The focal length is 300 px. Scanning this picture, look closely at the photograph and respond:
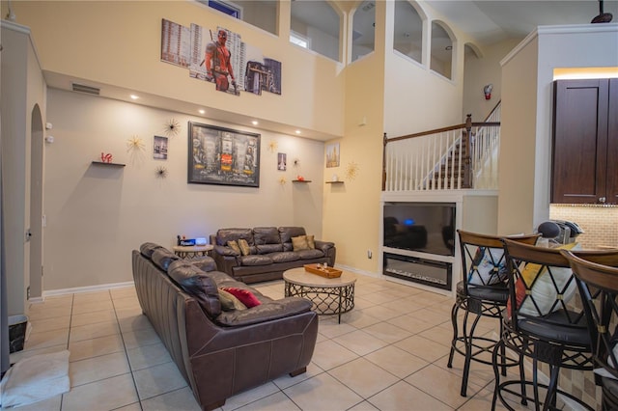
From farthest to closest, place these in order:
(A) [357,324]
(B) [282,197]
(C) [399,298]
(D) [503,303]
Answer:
(B) [282,197] → (C) [399,298] → (A) [357,324] → (D) [503,303]

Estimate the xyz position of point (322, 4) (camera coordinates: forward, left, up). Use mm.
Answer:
(6988, -299, 4624)

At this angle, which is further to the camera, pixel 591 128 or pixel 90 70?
pixel 90 70

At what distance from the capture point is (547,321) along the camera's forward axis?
1595 mm

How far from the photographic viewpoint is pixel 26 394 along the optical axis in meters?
2.10

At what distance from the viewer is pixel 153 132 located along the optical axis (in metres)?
5.04

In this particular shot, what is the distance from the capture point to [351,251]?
6.48 m

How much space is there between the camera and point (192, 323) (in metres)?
1.87

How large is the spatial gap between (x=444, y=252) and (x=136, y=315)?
4486 mm

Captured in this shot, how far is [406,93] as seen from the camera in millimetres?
6359

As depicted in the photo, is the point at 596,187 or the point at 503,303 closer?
the point at 503,303

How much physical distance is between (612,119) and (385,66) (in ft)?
12.6

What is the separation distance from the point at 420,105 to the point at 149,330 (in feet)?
21.2

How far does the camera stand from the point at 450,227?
484 centimetres

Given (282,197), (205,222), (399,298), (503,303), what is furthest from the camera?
(282,197)

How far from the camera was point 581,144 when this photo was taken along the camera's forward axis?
2.96m

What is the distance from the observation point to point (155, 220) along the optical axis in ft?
16.7

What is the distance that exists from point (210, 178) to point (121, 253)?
6.11 feet

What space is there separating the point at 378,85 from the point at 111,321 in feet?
19.0

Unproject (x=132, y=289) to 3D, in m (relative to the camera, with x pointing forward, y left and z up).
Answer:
(4.70, 2.72, -1.31)

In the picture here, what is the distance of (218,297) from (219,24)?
4814 mm

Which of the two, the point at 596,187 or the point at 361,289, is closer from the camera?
the point at 596,187

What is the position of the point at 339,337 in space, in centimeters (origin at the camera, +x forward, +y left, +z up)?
(320, -32, -139)
